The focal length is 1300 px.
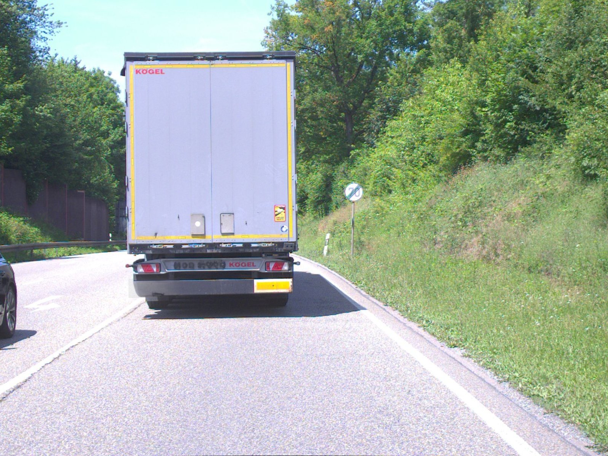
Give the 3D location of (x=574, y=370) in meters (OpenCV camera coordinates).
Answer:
(2.41, 1.26, 11.63)

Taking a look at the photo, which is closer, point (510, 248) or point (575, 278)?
point (575, 278)

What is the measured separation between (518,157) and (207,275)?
15876 mm

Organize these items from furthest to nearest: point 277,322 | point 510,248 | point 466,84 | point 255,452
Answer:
point 466,84
point 510,248
point 277,322
point 255,452

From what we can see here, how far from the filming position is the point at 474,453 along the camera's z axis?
8085mm

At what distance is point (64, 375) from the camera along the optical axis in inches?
483

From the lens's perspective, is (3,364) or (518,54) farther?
(518,54)

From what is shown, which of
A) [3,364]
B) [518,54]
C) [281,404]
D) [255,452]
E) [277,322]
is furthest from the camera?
[518,54]

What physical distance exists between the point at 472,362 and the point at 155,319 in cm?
725

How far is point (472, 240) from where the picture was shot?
2994 centimetres

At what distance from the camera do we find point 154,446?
837 cm

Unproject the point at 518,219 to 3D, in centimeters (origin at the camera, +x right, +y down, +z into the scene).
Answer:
(451, -17, 2741)

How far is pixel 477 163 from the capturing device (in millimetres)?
41067

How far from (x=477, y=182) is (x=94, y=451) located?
2786 centimetres

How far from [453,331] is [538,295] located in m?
5.26

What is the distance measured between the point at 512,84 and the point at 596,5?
3118 millimetres

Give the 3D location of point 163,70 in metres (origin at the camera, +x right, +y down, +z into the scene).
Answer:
(-2.03, -2.27, 18.81)

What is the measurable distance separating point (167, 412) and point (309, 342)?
5.57 m

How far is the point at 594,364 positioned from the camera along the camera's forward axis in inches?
485

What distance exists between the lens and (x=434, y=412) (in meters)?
9.62

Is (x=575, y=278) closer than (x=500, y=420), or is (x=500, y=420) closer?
(x=500, y=420)

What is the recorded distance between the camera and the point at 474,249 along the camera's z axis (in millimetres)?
29482

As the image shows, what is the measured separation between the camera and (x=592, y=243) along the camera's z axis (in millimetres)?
20922
